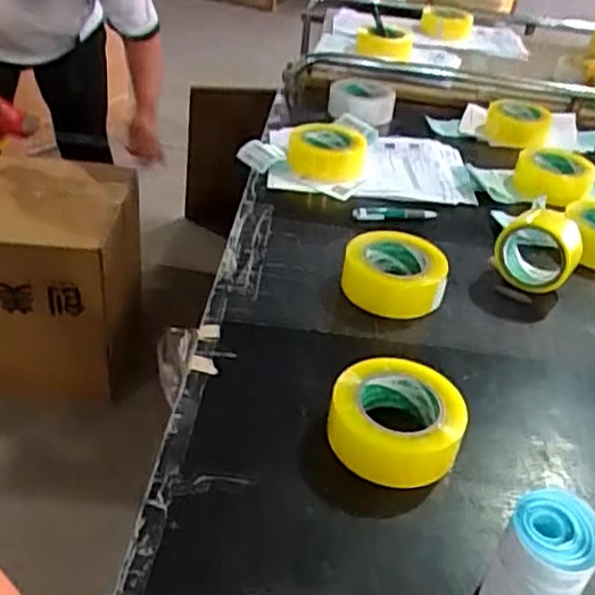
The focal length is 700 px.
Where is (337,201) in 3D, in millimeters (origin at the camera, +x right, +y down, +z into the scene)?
(60, -144, 1065)

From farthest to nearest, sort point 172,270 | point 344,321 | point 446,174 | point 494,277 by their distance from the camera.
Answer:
point 172,270
point 446,174
point 494,277
point 344,321

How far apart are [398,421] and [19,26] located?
1.59 metres

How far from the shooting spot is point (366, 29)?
141.1cm

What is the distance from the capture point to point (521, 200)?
3.539ft

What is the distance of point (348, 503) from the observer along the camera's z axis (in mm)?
617

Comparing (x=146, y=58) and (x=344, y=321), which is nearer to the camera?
(x=344, y=321)

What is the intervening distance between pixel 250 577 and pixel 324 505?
0.10 metres

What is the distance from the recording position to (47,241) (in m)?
1.67

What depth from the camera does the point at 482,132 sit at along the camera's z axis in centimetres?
130.6

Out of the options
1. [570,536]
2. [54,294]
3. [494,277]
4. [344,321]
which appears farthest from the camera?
[54,294]

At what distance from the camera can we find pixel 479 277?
0.94m

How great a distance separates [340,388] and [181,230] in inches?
69.35

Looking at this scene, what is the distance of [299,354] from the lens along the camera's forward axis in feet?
2.58

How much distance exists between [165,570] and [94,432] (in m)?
1.31

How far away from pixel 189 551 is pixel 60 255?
3.532ft

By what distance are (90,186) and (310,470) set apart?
132.6 cm

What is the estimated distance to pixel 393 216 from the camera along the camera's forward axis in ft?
3.29

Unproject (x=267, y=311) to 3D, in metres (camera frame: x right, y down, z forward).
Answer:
(-0.035, 0.016, 0.840)

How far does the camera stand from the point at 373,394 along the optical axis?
27.07 inches

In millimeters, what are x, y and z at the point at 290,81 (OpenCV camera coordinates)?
(-13, -423, 1381)

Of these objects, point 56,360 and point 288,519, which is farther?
point 56,360

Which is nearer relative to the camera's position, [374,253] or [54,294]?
[374,253]
